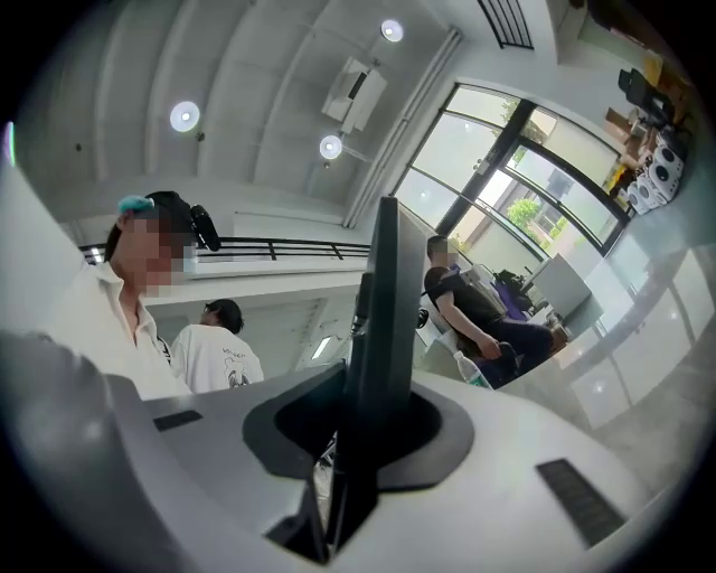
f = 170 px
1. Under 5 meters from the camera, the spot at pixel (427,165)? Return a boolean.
true
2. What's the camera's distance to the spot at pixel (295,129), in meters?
2.389 meters
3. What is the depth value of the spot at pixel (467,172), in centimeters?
258.7 centimeters
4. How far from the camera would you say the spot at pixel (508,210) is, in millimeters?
2257 millimeters
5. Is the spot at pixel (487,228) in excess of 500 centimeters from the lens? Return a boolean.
false
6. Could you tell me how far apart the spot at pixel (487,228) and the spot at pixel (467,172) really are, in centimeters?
116.4 centimeters
